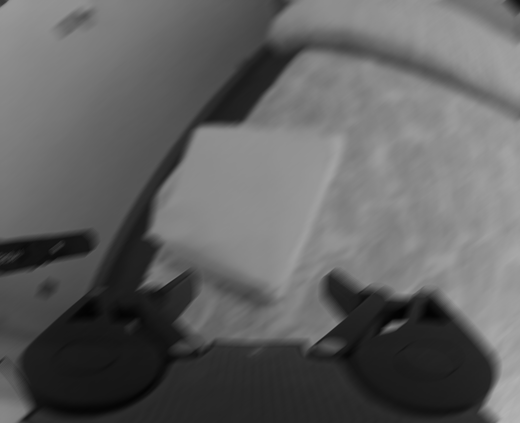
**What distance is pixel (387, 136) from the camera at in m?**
0.451

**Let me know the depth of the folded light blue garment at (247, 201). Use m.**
0.344

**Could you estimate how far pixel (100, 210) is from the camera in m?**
1.122

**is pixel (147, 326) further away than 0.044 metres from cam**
yes

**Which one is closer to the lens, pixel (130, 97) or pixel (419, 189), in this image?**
pixel (419, 189)

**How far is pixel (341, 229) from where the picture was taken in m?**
0.397

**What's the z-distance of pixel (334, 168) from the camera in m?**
0.418

